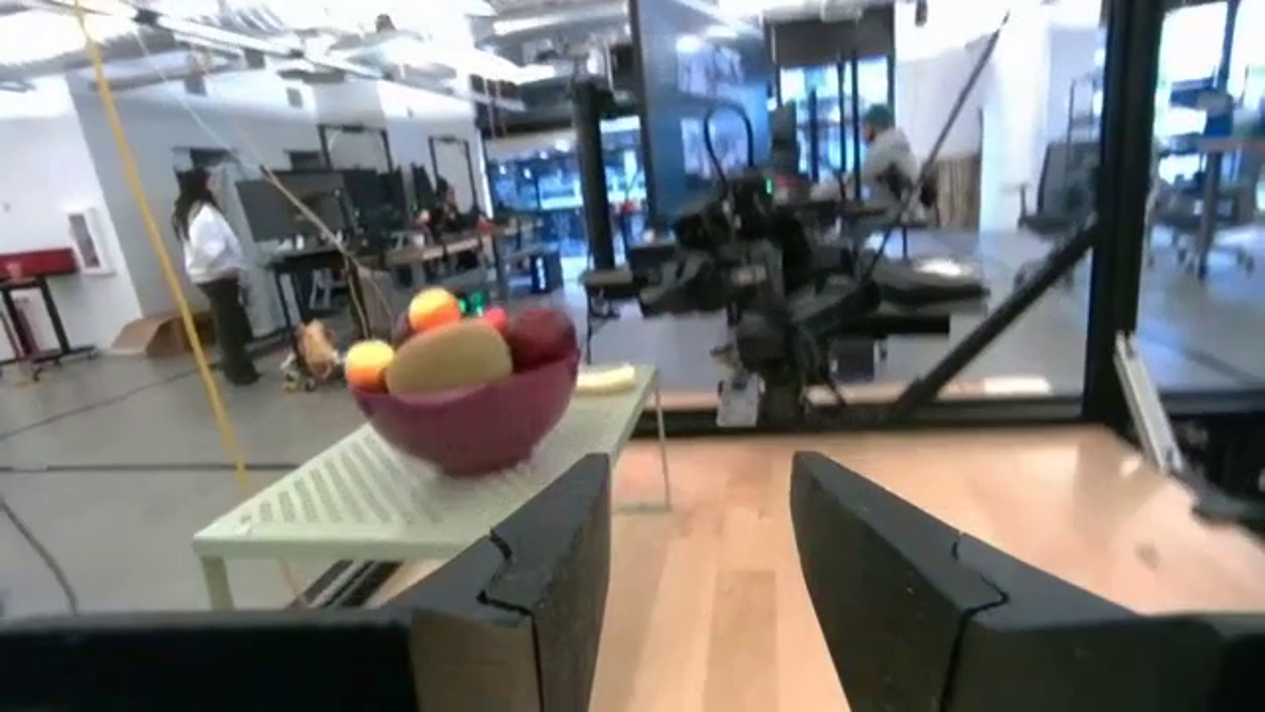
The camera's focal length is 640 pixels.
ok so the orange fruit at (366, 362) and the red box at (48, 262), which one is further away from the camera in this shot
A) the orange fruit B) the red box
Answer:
B)
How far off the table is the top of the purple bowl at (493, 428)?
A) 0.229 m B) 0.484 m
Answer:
A)
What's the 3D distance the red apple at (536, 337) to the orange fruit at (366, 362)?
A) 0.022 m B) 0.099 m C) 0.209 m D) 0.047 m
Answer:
B)
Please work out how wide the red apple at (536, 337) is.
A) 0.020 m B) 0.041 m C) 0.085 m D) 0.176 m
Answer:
B)
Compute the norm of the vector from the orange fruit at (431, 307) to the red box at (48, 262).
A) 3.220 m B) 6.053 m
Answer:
B)
